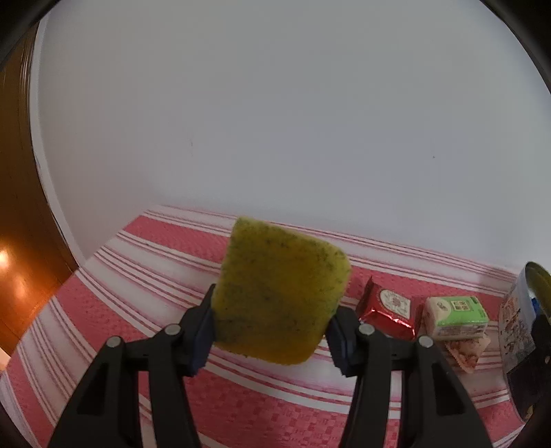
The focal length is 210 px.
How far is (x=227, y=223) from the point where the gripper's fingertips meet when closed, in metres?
0.21

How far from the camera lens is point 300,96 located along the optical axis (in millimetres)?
228

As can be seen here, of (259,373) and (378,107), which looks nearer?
(259,373)

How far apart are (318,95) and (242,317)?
0.853 feet

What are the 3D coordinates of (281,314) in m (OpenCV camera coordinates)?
(0.004, 0.034, 0.088)

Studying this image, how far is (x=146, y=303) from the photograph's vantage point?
19.4cm

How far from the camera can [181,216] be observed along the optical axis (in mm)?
343

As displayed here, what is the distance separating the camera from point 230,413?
0.371 feet

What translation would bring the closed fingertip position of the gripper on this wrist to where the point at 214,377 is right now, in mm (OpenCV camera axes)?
(-45, 79, 8)

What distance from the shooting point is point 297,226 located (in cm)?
32.5

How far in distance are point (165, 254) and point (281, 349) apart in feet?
0.75

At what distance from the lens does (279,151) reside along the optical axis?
282mm

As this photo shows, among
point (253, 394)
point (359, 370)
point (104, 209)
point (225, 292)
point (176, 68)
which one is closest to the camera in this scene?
point (359, 370)

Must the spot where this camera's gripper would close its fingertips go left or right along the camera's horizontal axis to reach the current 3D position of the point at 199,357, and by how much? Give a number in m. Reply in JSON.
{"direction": "left", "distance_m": 0.028}

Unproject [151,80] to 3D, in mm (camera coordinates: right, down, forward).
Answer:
(-213, -274, 255)

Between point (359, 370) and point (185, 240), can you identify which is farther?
point (185, 240)

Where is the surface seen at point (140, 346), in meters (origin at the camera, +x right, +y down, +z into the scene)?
(-0.055, 0.047, 0.068)

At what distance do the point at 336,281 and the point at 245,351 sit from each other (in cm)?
5.6

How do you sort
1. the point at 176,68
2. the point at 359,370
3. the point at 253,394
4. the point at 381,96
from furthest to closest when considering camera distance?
the point at 176,68
the point at 381,96
the point at 253,394
the point at 359,370

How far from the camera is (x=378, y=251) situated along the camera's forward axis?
0.27 meters

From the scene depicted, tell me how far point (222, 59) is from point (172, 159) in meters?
0.20

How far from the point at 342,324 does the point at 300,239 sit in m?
0.04

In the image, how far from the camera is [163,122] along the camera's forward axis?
0.991ft

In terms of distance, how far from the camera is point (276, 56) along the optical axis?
7.93 inches

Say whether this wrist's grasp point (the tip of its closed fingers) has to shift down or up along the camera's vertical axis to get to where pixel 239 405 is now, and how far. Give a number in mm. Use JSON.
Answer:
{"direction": "down", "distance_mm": 92}

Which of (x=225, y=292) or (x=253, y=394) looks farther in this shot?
(x=253, y=394)

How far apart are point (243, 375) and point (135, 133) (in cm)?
44.7
